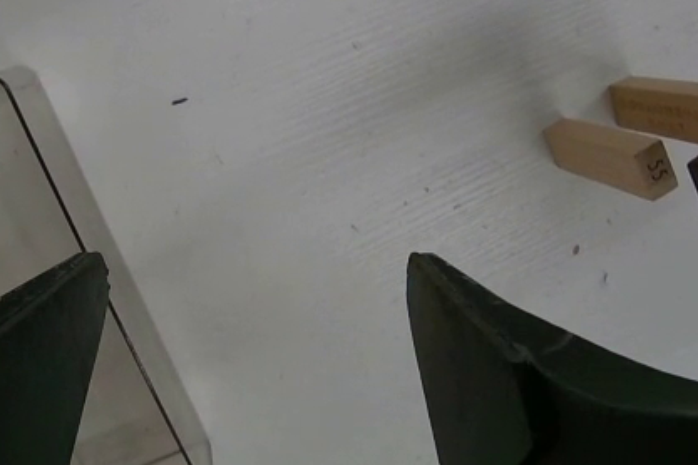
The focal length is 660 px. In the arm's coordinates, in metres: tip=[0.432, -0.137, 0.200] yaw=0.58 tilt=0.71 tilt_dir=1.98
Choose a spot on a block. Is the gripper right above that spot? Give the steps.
Block: at (628, 161)
Going straight down, the gripper lands at: (214, 159)
Error right in the image ≈ 0.177 m
Error up in the image ≈ 0.004 m
Image right, in the arm's axes = (cos(yaw), sin(yaw)) = (cos(0.58), sin(0.58)) = (0.836, 0.548)
Image up, in the arm's axes = (-sin(yaw), cos(yaw)) = (-0.548, 0.836)
Move = error right × image right + error up × image up = 0.177 × (0.836, 0.548) + 0.004 × (-0.548, 0.836) = (0.146, 0.100) m
Target = tip + move = (0.432, -0.137) + (0.146, 0.100) = (0.578, -0.037) m
Distance to move = √(0.146² + 0.100²) = 0.177 m
Lined up (within 0.02 m)? 0.177 ≥ 0.02, so no
